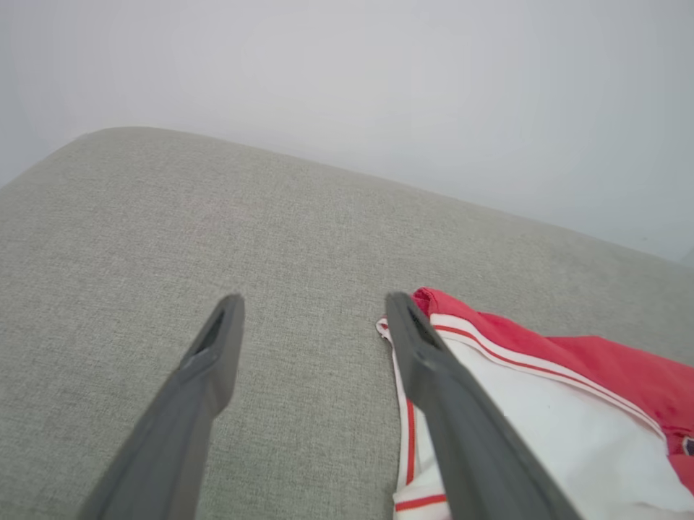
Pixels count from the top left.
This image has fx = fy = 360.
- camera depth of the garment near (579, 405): 23.2 cm.
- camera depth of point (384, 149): 60.0 cm.
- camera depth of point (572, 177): 62.5 cm.
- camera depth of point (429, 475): 19.5 cm.
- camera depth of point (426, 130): 57.7 cm.
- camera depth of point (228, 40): 49.5 cm.
